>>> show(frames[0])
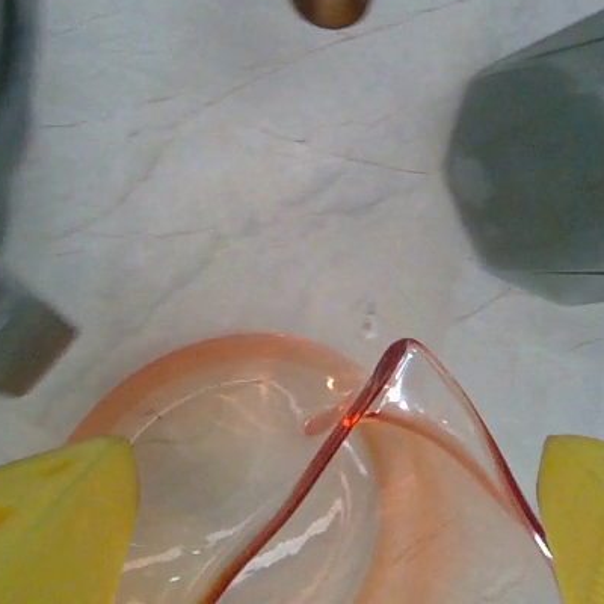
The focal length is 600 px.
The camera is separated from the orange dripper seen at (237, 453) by 6.4 in.
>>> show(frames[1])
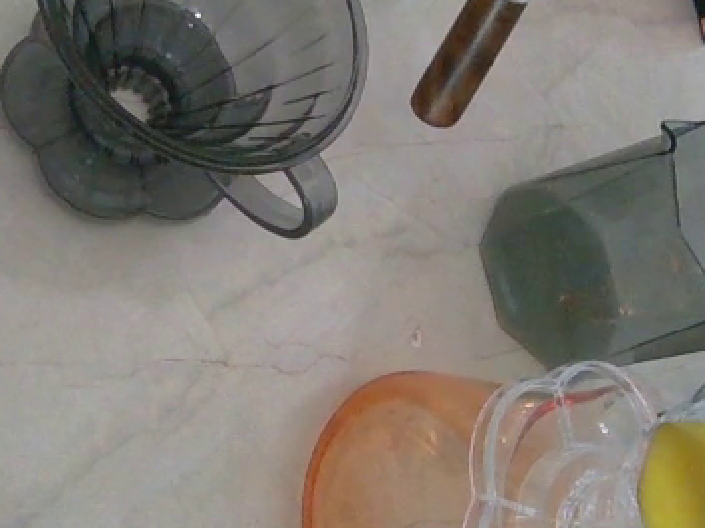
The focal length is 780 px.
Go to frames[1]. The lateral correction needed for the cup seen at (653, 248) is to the right.
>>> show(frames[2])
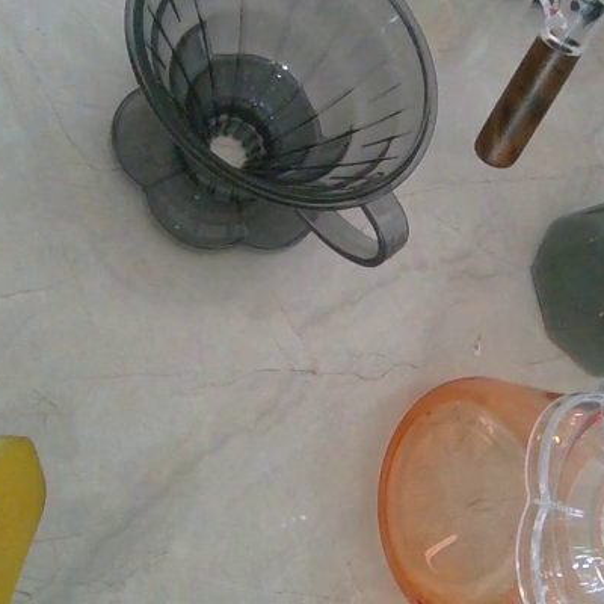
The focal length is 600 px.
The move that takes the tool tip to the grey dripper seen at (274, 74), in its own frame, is 0.9 in left, 1.1 in up and 7.0 in forward.
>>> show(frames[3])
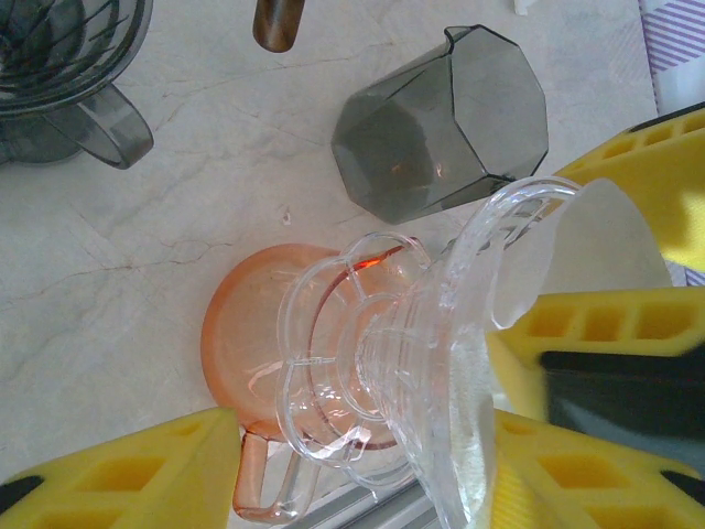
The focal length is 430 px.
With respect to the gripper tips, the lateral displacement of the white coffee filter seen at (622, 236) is 3.1 in right.
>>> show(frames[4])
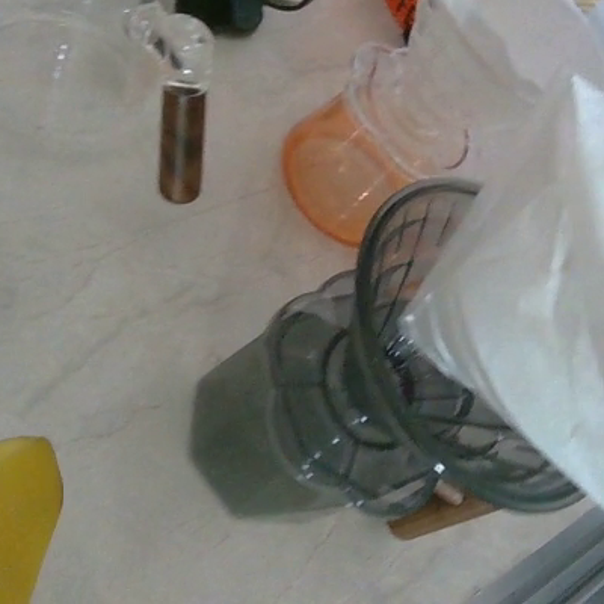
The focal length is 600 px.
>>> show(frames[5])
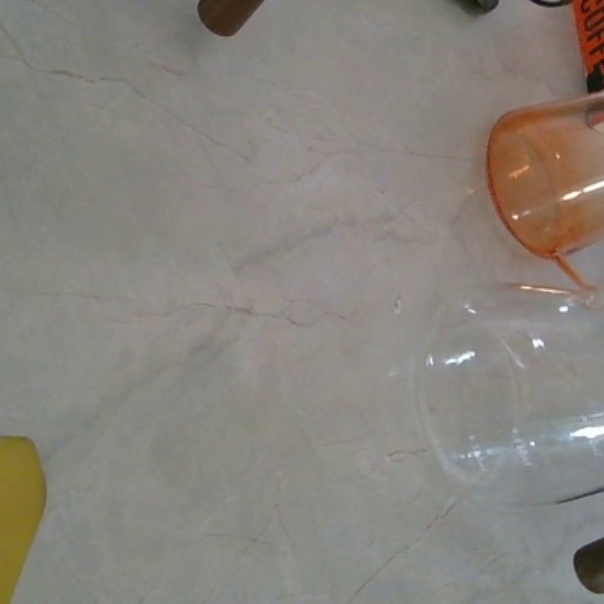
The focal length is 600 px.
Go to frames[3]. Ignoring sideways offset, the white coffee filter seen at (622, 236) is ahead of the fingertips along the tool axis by 1.8 in.
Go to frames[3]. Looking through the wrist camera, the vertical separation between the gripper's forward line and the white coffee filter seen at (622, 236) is 1.0 in up.
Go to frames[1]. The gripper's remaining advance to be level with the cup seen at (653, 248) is 6.7 in.
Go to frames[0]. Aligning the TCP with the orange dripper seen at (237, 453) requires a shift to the left.
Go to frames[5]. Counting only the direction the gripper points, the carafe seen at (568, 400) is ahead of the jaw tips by 9.1 in.
